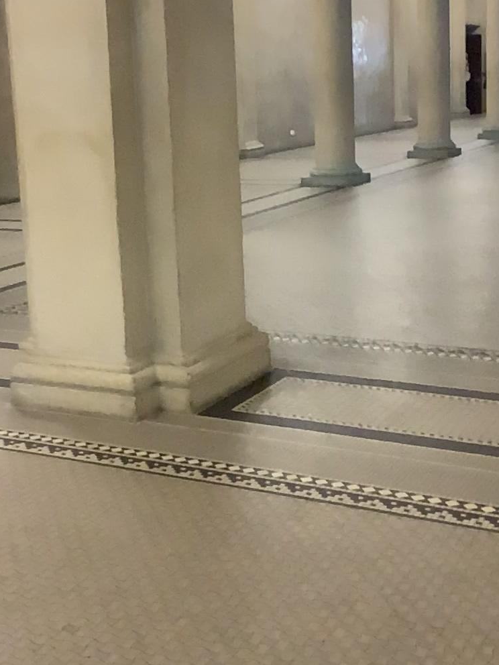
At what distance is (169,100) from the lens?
4.85 metres

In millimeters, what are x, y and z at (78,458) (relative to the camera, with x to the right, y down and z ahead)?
(-690, 502, 4380)

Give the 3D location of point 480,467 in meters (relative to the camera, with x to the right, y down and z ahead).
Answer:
(0.87, 0.50, 4.10)

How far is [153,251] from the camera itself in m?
4.88

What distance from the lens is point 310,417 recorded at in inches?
185

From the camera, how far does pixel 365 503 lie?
384cm

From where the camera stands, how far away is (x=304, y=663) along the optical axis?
285 centimetres

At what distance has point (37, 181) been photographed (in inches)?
194

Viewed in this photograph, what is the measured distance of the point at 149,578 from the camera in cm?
333

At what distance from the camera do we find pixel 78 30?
15.3 ft

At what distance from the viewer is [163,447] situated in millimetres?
4417

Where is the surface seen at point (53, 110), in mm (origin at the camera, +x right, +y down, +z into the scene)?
(-897, -1008, 4792)
